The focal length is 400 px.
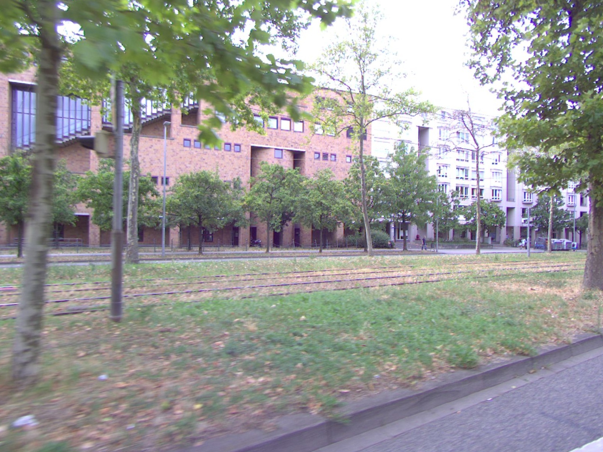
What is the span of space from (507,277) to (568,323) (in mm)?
5820

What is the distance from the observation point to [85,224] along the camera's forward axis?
44452 mm

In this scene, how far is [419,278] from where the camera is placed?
1205 centimetres

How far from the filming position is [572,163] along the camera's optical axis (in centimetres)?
908

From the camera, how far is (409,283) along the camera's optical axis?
1027cm

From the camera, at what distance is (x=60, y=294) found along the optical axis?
8.30m

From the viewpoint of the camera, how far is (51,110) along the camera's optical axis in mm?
3129

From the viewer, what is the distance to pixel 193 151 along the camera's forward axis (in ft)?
151

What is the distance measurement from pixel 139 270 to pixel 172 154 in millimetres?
34986

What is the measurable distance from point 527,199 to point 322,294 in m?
72.0

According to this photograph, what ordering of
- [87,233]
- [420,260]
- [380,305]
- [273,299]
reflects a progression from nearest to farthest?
[380,305] < [273,299] < [420,260] < [87,233]

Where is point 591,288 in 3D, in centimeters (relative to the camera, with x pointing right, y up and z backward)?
(684, -143, -969)

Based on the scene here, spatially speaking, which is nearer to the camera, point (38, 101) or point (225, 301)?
point (38, 101)

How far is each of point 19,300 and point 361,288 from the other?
680 cm

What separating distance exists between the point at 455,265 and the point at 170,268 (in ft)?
39.4

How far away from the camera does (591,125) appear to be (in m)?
8.94

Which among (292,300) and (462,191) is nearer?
(292,300)

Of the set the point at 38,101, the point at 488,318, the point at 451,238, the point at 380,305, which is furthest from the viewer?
the point at 451,238

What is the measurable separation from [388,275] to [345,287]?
421cm

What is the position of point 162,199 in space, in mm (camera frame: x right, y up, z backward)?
(-9373, 1704, -26491)

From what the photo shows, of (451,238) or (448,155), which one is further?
(448,155)

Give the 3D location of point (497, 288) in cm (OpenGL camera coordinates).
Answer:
(452, -140, -940)

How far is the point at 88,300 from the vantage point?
7369 millimetres
